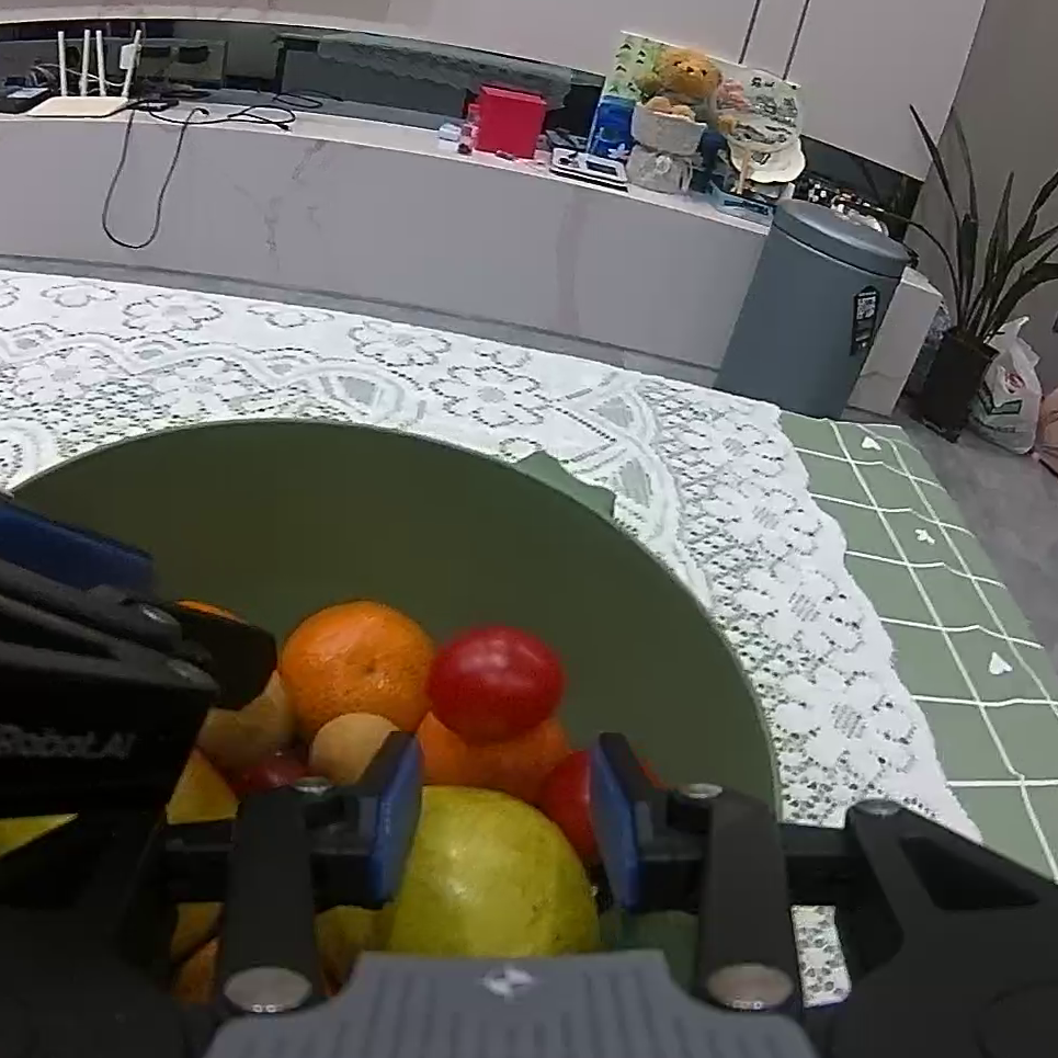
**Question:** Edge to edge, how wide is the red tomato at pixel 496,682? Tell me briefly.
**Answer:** Maybe 0.030 meters.

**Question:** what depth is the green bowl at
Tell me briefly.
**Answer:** Roughly 0.230 meters from the viewpoint.

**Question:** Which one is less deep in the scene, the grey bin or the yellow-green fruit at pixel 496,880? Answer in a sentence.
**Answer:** That's the yellow-green fruit.

